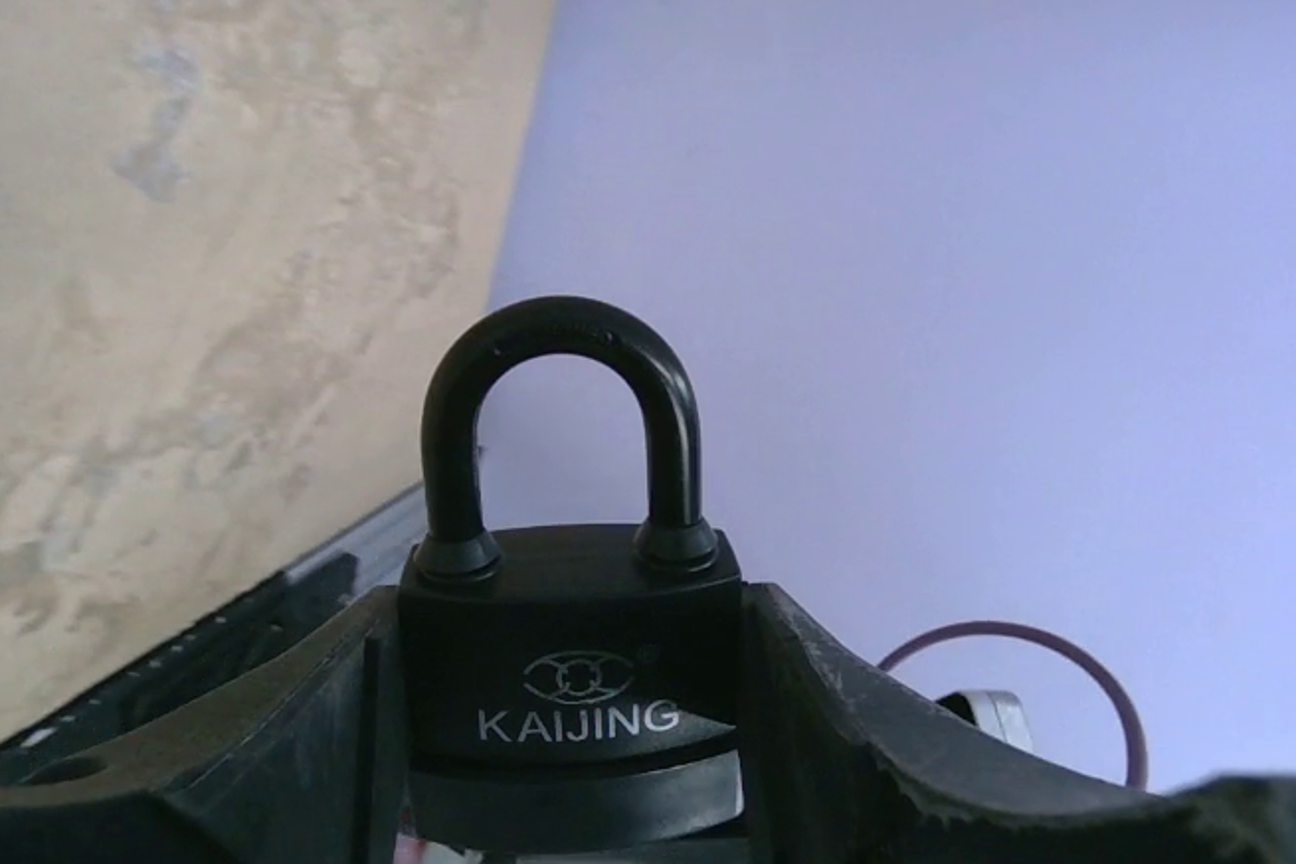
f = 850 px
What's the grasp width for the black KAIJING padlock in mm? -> 51 mm
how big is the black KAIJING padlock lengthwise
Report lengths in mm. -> 83 mm
